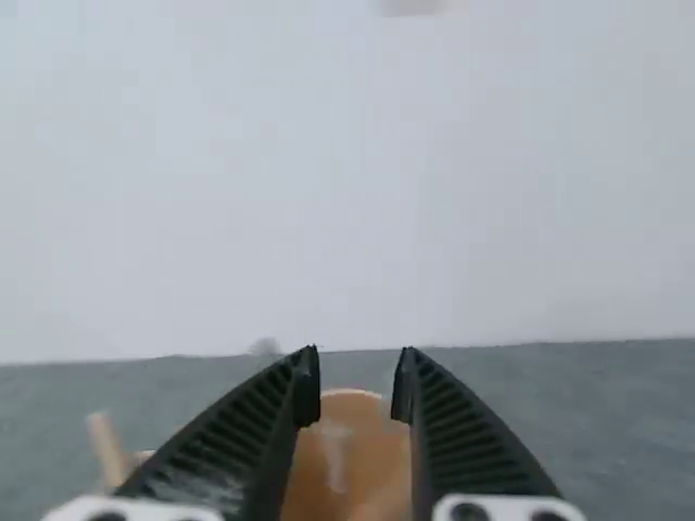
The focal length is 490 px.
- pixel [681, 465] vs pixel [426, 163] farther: pixel [426, 163]
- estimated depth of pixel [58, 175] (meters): 0.501
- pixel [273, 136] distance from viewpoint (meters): 0.444
